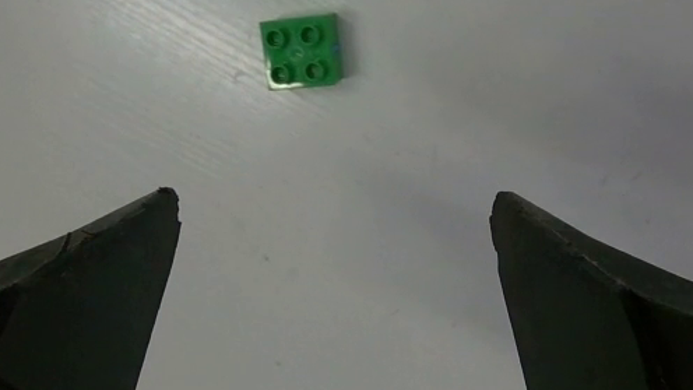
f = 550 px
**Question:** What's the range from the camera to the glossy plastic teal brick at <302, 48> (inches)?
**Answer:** I'd estimate 9.6 in.

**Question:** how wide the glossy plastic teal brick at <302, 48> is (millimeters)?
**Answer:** 34 mm or so.

